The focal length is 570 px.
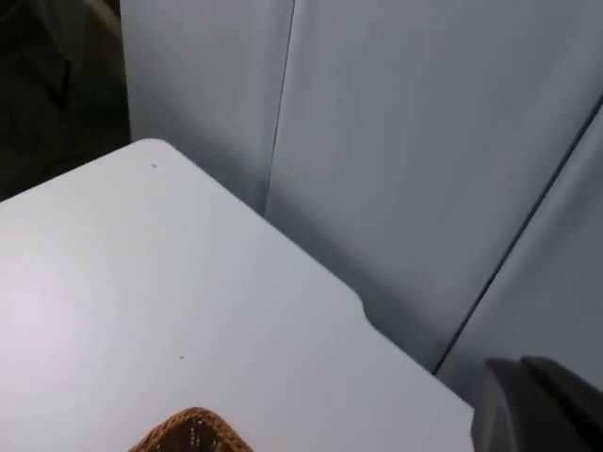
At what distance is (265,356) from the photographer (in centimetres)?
76.5

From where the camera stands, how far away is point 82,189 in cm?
91.1

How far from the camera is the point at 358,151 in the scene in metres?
0.809

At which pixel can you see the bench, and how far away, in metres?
(142,283), 0.810 metres

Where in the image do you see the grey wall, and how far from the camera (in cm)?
[405, 141], 73.8 cm

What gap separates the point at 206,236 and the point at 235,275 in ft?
0.282

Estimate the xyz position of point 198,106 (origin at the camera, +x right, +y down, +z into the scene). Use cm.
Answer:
(-18.8, -25.1, 106.3)

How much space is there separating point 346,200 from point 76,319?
41.6cm

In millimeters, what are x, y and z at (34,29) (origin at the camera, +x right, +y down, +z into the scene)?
(-1155, -926, 2515)

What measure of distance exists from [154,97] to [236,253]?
18.27 inches

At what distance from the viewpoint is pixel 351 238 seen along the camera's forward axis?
2.976ft

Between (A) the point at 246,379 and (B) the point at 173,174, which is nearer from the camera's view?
(A) the point at 246,379

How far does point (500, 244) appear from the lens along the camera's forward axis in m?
0.711

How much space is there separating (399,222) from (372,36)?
0.842 ft

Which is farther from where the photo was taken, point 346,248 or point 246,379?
point 346,248

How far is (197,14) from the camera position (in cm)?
93.1

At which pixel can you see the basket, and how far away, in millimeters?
(193, 434), 661 millimeters

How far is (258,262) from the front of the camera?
872 millimetres

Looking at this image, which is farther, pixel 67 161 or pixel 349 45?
pixel 67 161

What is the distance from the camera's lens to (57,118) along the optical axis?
226.6 centimetres
